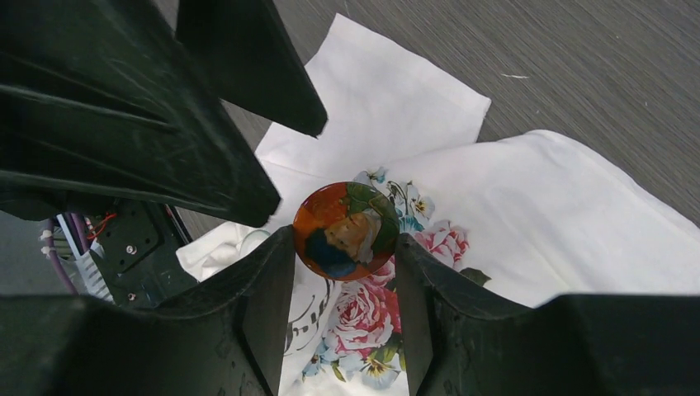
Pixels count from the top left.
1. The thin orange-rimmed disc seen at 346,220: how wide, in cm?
4.2
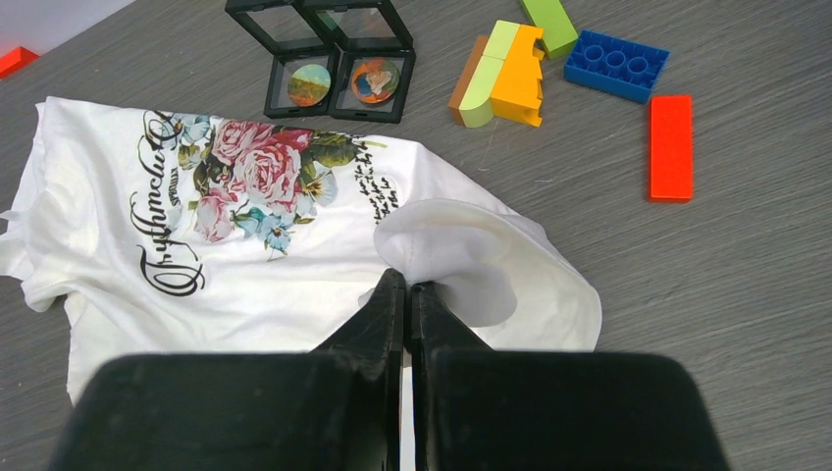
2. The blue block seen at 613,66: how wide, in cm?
3.7
